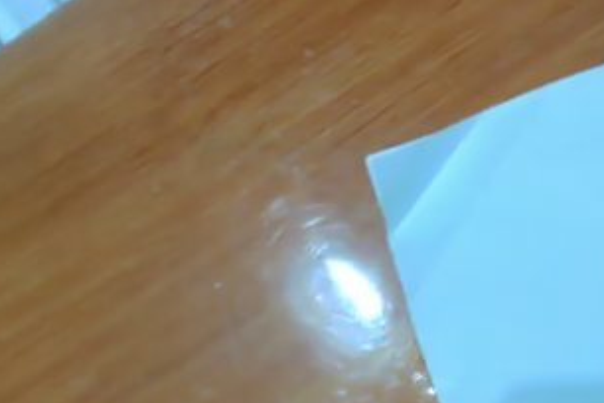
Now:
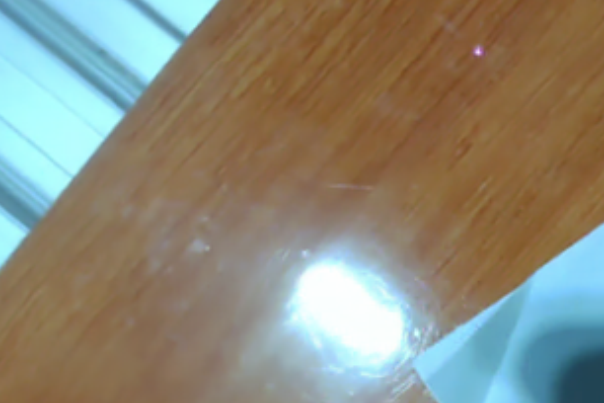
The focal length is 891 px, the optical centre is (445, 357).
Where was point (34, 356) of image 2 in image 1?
[69, 77]
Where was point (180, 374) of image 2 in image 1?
[179, 121]
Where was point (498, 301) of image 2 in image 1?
[444, 129]
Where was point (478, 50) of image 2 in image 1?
out of view
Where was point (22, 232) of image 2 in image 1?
out of view
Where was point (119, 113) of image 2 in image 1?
out of view
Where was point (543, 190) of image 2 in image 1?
[502, 53]
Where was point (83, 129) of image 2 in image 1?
out of view
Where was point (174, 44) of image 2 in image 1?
out of view
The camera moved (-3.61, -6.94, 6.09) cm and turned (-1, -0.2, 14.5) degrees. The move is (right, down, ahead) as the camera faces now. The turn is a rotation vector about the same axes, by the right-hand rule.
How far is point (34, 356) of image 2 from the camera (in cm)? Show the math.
In image 1: (69, 77)
Lens distortion: small
With the camera's turn undone = (69, 77) rotated by (1, 0.2, -14.5) degrees = (11, 164)
Disparity in y = 164 - 356 = -192 px
Pixels from centre = 164 - 357 = -193 px
Depth = (focal length * move down - pixels from centre * move ahead) / disparity = (891 * (-6.94) - (-193) * 6.09) / (-192) = (-6183.54 - (-1175.37)) / (-192) = -5008.17 / (-192) = 26.1 cm
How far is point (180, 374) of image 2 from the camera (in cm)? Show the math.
In image 1: (179, 121)
Lens distortion: small
With the camera's turn undone = (179, 121) rotated by (1, 0.2, -14.5) degrees = (129, 179)
Disparity in y = 179 - 374 = -195 px
Pixels from centre = 179 - 357 = -178 px
Depth = (focal length * move down - pixels from centre * move ahead) / disparity = (891 * (-6.94) - (-178) * 6.09) / (-195) = (-6183.54 - (-1084.02)) / (-195) = -5099.52 / (-195) = 26.2 cm
